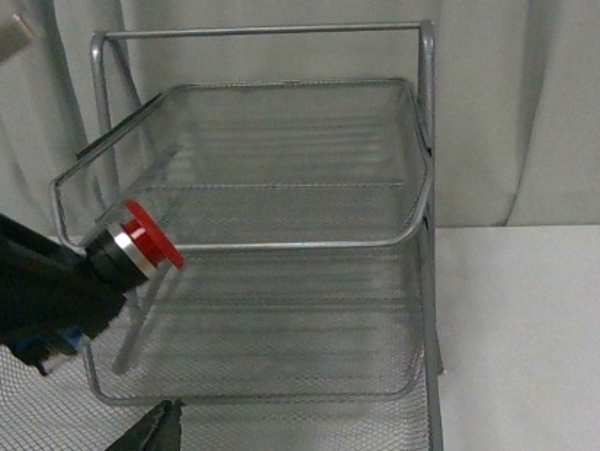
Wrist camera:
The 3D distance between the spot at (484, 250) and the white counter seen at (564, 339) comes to 0.16 m.
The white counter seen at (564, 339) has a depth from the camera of 0.49 m.
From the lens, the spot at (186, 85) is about 0.62 m away.
